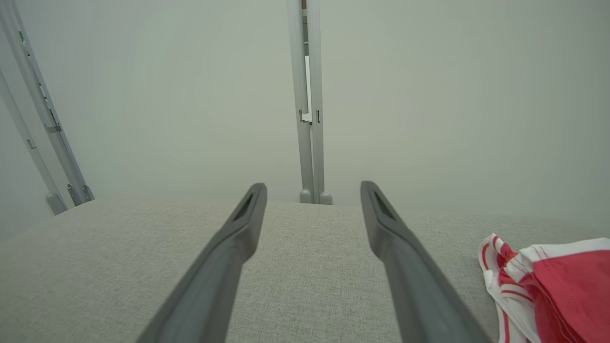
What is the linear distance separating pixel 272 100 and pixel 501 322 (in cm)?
66.8

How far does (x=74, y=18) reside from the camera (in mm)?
737

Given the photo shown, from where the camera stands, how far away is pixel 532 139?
22.80 inches

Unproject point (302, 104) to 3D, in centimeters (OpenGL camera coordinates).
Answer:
(-0.4, 19.2, -68.8)

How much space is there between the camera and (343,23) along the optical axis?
1.901 ft

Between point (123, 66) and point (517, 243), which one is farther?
point (123, 66)

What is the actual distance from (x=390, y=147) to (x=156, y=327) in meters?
0.683

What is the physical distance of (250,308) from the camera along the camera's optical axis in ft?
0.798

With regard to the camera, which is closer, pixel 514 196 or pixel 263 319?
pixel 263 319

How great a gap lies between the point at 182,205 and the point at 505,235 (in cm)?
57.2

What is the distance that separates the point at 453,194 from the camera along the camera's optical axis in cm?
67.7

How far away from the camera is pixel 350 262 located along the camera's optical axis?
29.7 cm

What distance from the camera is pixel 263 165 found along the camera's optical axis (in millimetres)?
793

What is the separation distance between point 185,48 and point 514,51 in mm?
874

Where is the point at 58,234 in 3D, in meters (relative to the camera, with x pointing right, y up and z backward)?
(-0.448, -0.117, -0.405)

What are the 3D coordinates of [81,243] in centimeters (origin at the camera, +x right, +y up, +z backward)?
(-36.6, -12.2, -36.9)

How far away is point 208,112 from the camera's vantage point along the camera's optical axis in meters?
0.762

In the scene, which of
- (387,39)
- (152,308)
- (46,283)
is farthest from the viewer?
(387,39)

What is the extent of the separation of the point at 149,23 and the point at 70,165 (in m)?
0.732

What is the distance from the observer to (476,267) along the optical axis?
0.908 feet

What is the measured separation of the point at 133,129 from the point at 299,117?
0.638 m

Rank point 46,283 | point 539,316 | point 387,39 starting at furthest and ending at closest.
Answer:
1. point 387,39
2. point 46,283
3. point 539,316

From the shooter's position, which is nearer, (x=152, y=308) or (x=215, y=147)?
(x=152, y=308)
